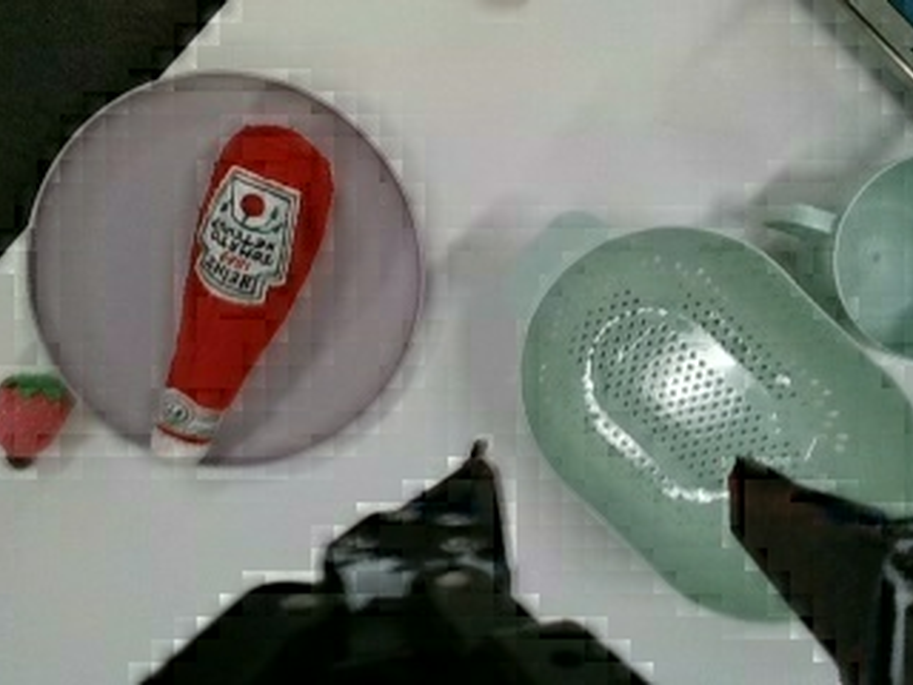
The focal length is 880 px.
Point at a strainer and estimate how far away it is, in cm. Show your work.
Pixel: (709, 398)
Endpoints: (608, 518), (818, 308)
Apparent size = √((818 - 608)² + (518 - 308)²) = 297 px
Real size ≈ 17.8 cm
Depth = focal length · real size / apparent size = 880 · 17.8 / 297 = 52.7 cm
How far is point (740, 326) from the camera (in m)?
0.543
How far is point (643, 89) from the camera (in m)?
0.584
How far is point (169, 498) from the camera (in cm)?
56.6
